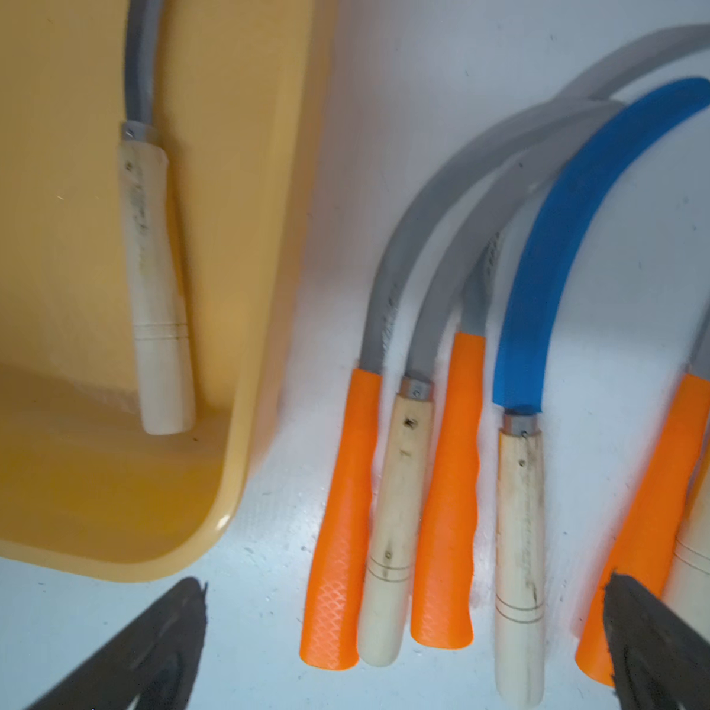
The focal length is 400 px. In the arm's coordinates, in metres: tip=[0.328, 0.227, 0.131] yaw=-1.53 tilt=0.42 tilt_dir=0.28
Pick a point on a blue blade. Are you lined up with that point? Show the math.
Blue blade: at (558, 247)
Where the gripper would land: (395, 467)
Error right in the image: about 0.071 m
Error up in the image: about 0.094 m
Image right, in the arm's axes = (cos(yaw), sin(yaw)) = (cos(-1.53), sin(-1.53)) = (0.041, -0.999)
Image up, in the arm's axes = (-sin(yaw), cos(yaw)) = (0.999, 0.041)
Move = error right * image right + error up * image up = 0.071 * (0.041, -0.999) + 0.094 * (0.999, 0.041) = (0.097, -0.067) m
New position = tip + move = (0.328, 0.227) + (0.097, -0.067) = (0.425, 0.160) m
Length of the move = sqrt(0.097^2 + (-0.067)^2) = 0.118 m
Lined up (within 0.02 m)? 0.118 >= 0.02, so no
